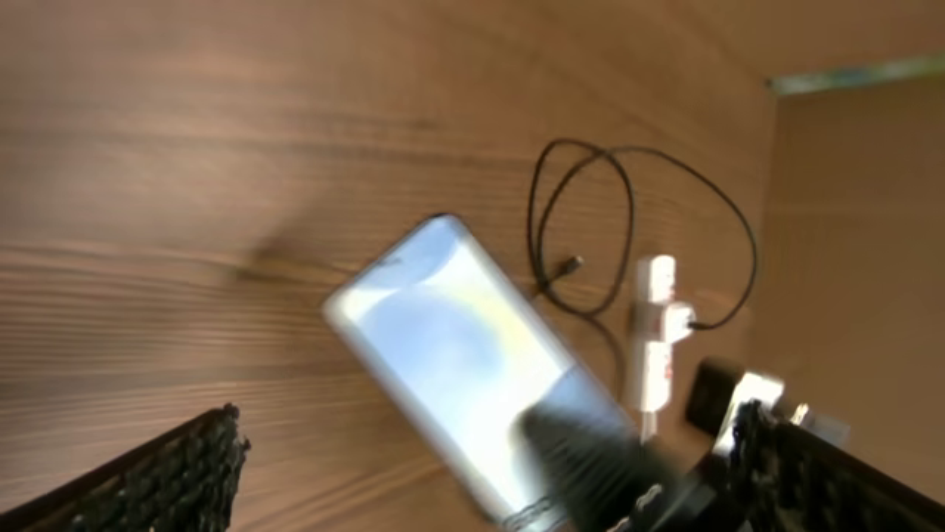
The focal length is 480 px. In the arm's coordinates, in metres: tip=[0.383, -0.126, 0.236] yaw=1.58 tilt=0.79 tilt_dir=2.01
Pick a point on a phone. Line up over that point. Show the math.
Phone: pixel (448, 334)
Going straight down, the gripper lands at: (179, 270)
Error right in the picture ≈ 0.088 m
Error up in the picture ≈ -0.023 m
Picture right, in the arm's axes = (cos(yaw), sin(yaw)) = (cos(1.58), sin(1.58)) = (-0.009, 1.000)
Picture up, in the arm's axes = (-sin(yaw), cos(yaw)) = (-1.000, -0.009)
Move = error right × picture right + error up × picture up = 0.088 × (-0.009, 1.000) + (-0.023) × (-1.000, -0.009) = (0.022, 0.088) m
Goal = tip + move = (0.383, -0.126) + (0.022, 0.088) = (0.405, -0.038) m
Distance to move = √(0.022² + 0.088²) = 0.091 m
Lined up already (within 0.02 m)? 0.091 ≥ 0.02, so no
